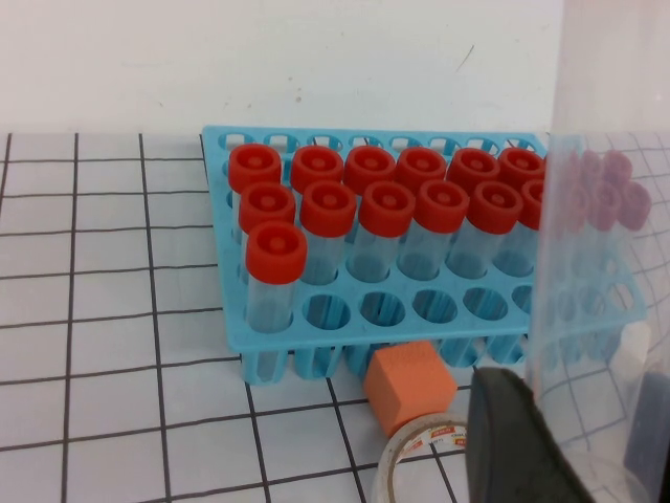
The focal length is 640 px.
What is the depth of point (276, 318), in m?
0.32
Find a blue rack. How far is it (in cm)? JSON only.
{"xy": [350, 316], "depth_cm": 34.8}
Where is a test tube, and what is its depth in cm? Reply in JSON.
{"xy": [254, 162], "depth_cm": 34.2}
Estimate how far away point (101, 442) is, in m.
0.32
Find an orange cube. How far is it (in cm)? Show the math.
Location: (408, 385)
Endpoints: (368, 400), (444, 365)
Apparent span = √((444 − 368)² + (400 − 365)²) = 84 px
Actual span ≈ 4.8 cm
Distance = focal length × actual span ÷ apparent span = 640 × 4.8 ÷ 84 = 36.6 cm
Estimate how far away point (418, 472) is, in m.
0.34
